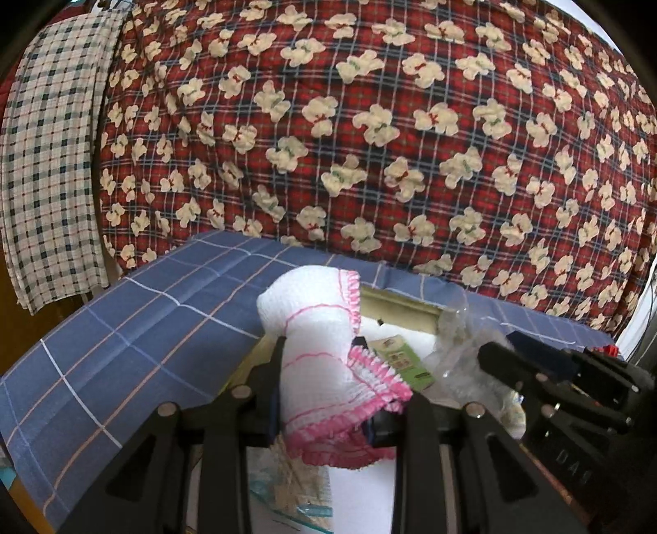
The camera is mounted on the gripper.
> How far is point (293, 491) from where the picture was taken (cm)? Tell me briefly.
10.8 cm from the camera.
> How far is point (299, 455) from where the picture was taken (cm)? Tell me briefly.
6.9 cm from the camera.
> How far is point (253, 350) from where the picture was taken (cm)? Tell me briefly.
18.3 cm from the camera.
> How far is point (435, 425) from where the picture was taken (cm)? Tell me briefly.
5.9 cm from the camera.
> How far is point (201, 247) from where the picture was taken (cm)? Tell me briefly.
43.8 cm from the camera.
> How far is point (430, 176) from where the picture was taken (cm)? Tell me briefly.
36.2 cm from the camera.
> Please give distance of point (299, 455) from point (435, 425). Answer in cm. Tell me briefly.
Approximately 4.4 cm.
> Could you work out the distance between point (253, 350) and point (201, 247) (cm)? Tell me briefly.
That's roughly 33.1 cm.
